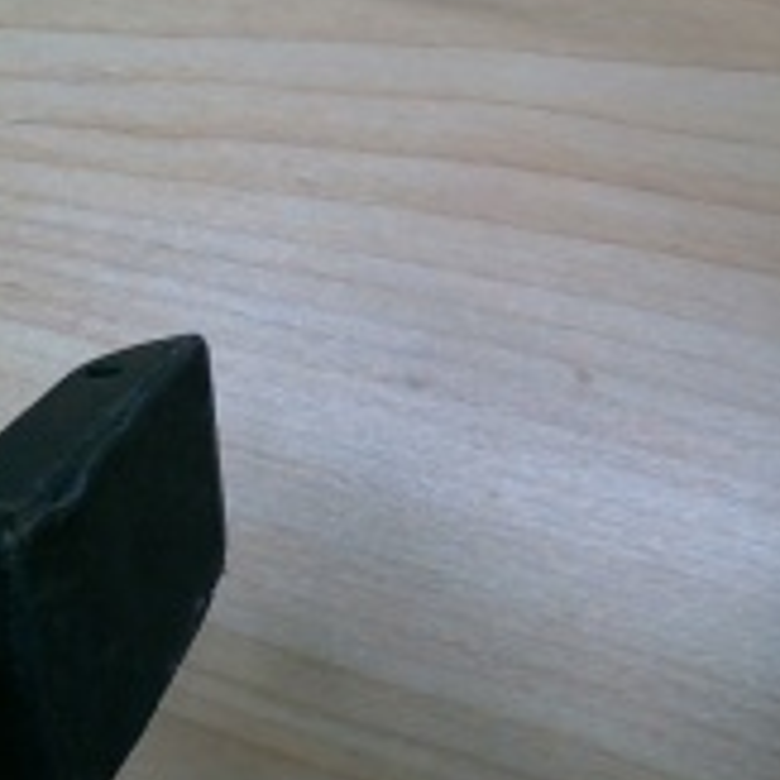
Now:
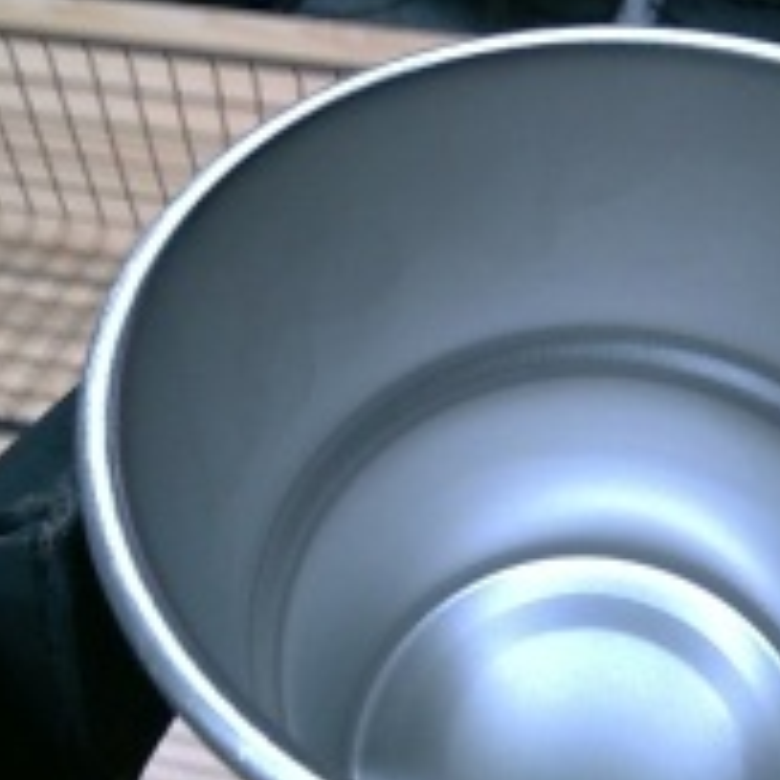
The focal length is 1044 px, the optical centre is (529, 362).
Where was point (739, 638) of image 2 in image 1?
out of view
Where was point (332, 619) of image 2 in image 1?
out of view
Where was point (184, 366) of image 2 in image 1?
out of view
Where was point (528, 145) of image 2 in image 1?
out of view
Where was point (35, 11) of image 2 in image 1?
out of view
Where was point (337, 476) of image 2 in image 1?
out of view
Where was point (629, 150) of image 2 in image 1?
out of view
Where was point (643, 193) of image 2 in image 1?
out of view
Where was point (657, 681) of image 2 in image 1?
out of view
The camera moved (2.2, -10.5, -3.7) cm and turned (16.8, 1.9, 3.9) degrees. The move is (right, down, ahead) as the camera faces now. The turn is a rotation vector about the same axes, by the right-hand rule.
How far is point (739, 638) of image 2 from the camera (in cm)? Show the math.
Match in image 1: out of view, so can't triangulate
Depth ≈ 12.6 cm
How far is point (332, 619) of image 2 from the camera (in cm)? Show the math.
Match in image 1: out of view, so can't triangulate
Depth ≈ 10.9 cm
